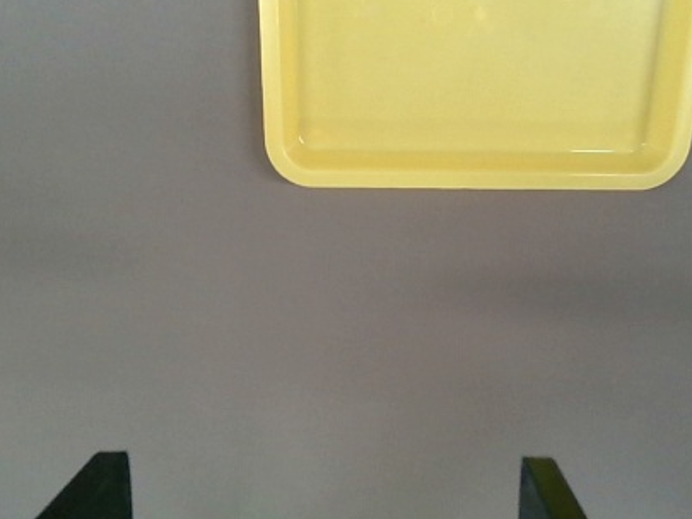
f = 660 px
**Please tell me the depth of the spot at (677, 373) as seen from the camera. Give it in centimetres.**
60.2 centimetres.

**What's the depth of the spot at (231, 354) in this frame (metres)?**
0.613 metres.

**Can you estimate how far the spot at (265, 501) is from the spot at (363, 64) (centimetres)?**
43.5 centimetres.

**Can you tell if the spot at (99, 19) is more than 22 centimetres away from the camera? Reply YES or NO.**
YES.

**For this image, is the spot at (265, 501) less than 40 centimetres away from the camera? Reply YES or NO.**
NO.

